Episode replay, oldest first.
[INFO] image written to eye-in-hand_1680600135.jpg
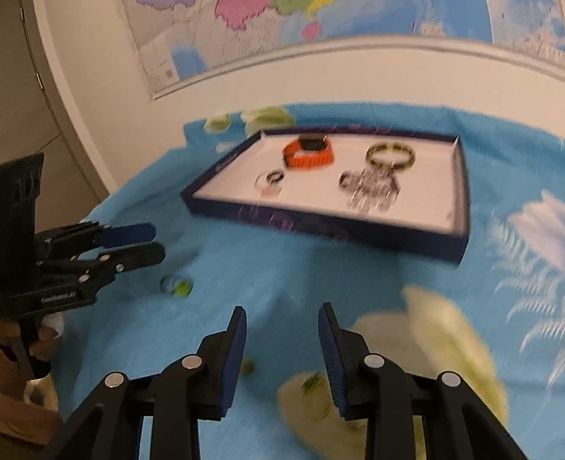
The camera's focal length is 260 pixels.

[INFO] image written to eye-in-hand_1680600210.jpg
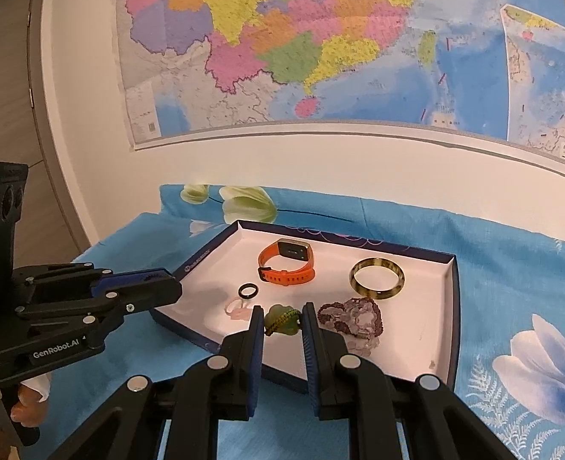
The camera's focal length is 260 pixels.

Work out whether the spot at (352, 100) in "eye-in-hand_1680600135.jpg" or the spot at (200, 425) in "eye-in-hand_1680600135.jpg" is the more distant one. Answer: The spot at (352, 100) in "eye-in-hand_1680600135.jpg" is further away.
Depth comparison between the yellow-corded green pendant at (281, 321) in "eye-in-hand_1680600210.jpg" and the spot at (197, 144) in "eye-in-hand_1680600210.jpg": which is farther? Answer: The spot at (197, 144) in "eye-in-hand_1680600210.jpg" is the farther one.
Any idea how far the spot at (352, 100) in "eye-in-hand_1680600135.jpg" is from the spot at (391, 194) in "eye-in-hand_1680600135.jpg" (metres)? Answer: Roughly 0.227 m in a straight line.
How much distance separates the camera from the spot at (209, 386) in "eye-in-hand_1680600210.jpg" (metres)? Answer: I'd say 0.061 m.
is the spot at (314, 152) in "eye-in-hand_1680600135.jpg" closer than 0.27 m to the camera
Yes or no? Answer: No
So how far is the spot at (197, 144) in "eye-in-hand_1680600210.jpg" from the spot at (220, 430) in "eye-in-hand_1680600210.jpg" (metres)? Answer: Roughly 0.474 m.
